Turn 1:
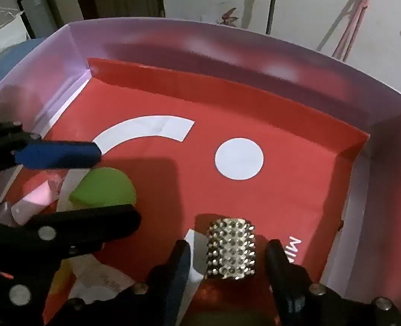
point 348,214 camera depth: 12 centimetres
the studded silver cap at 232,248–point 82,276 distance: 8 centimetres
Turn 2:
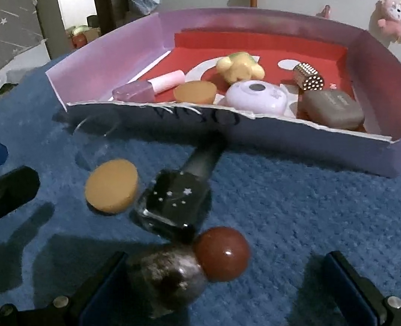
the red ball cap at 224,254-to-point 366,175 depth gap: 4 centimetres
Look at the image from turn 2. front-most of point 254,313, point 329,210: point 254,313
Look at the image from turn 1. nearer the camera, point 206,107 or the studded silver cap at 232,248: the studded silver cap at 232,248
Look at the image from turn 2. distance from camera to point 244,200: 13 centimetres
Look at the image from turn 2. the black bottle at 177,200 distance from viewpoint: 12 centimetres
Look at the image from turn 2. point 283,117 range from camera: 12 centimetres
